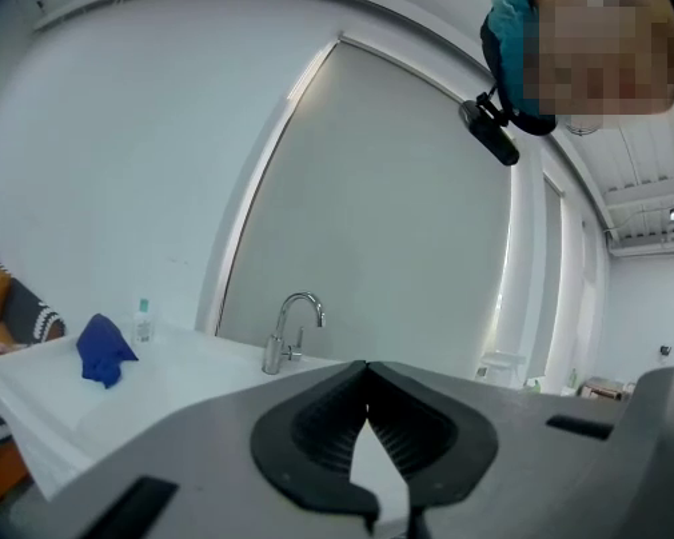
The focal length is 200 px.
A straight line from the surface at (228, 160) to the surface at (513, 290) would be 1705 mm long.
Between the surface at (465, 168) and the surface at (228, 160), the one that lies farther from the camera is the surface at (465, 168).
The distance between the lens and the surface at (402, 344) is 911 mm.
The scene depth at the surface at (513, 290) is 1059 mm.
In the real scene, the surface at (465, 168) and the surface at (485, 192) are separated by 227 mm, point to point.
The camera sees the surface at (310, 306) at a depth of 814 mm.
The photo places the surface at (410, 127) at a depth of 957 mm.
Measured point to point, the surface at (310, 306) and the surface at (402, 344) are 486 mm apart.
